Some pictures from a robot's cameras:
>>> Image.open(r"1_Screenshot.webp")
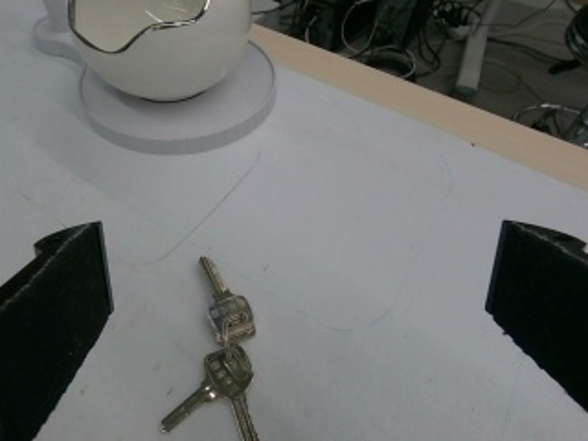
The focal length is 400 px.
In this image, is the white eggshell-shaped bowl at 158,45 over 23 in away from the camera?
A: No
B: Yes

A

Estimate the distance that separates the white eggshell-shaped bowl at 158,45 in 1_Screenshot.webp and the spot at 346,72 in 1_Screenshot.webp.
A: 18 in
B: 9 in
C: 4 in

B

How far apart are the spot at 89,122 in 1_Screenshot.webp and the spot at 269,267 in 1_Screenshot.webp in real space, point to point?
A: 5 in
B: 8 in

B

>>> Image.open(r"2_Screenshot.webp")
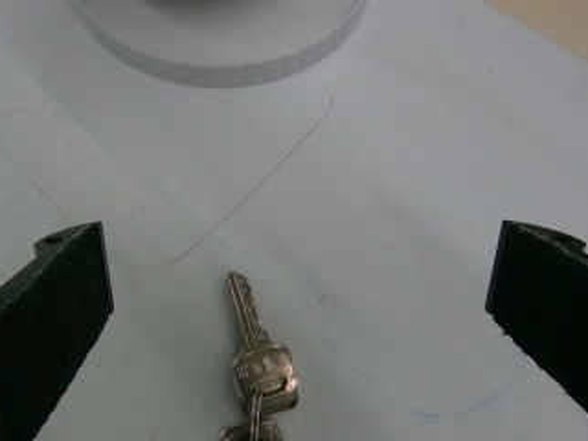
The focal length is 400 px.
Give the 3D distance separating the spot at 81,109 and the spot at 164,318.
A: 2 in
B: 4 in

B

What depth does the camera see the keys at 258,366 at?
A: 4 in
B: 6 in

B

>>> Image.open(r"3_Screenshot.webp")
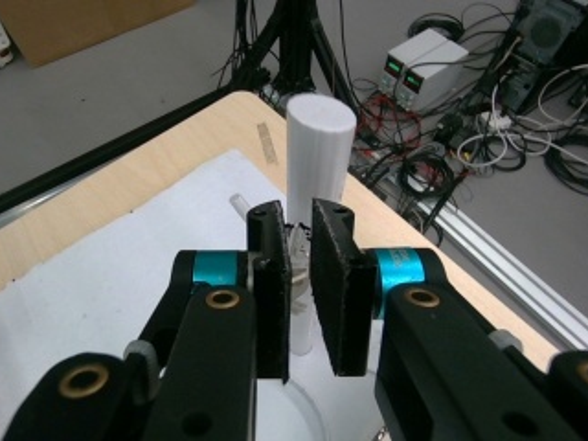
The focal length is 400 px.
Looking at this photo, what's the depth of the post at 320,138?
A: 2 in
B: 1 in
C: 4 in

C

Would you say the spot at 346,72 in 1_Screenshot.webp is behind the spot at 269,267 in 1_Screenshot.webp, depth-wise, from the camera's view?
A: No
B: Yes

B

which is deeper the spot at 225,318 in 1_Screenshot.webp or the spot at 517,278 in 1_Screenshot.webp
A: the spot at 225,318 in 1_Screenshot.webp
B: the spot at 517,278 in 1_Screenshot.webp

A

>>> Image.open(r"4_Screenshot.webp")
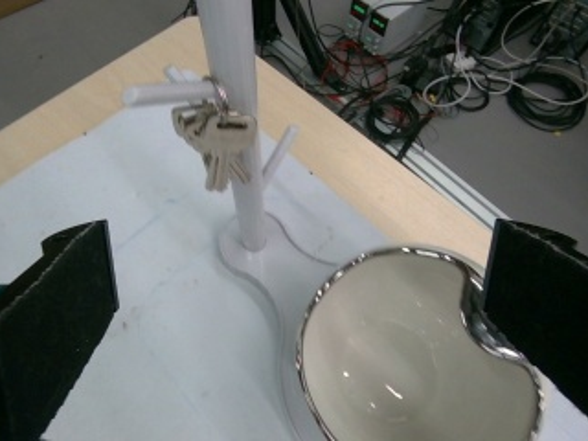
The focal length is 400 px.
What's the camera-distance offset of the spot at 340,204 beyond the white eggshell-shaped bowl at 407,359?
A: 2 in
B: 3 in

B

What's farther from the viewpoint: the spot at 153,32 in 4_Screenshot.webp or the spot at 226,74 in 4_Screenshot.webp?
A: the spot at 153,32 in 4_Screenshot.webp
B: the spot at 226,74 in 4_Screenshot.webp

A

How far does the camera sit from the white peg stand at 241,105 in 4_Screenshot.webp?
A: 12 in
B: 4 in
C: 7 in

C

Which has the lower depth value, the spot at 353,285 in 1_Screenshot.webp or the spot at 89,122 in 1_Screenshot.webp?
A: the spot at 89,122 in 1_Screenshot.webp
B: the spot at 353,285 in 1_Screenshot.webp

B

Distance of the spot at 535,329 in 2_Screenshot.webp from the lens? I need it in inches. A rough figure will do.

3 in

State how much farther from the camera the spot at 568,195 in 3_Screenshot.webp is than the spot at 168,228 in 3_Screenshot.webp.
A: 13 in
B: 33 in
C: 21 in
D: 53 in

B

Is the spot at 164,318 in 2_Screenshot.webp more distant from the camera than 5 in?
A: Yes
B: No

A

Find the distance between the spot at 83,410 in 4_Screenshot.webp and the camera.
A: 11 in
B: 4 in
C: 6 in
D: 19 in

A

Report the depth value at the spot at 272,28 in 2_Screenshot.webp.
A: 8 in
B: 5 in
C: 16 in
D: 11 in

A

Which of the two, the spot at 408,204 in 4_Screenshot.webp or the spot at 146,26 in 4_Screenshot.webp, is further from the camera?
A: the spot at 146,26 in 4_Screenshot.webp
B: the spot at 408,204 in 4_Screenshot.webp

A

